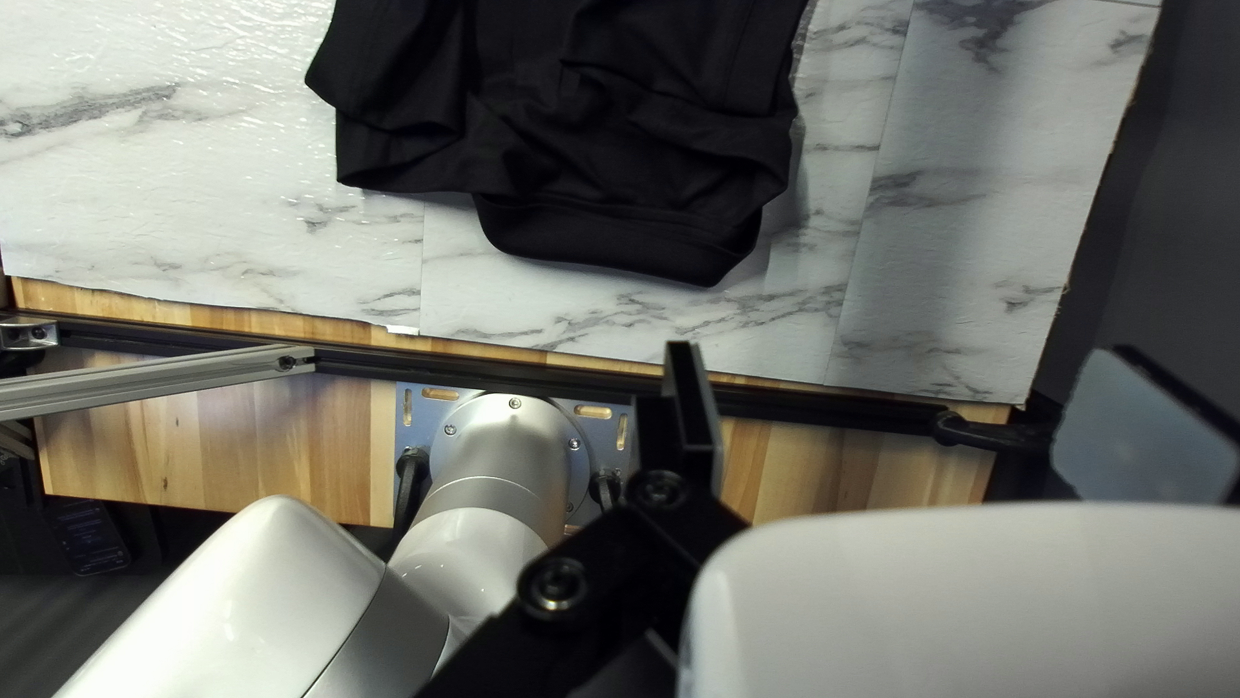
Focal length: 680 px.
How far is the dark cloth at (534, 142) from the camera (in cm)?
44.0
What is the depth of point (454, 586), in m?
0.32
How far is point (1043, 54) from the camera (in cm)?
44.4
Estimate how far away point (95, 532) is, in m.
0.77
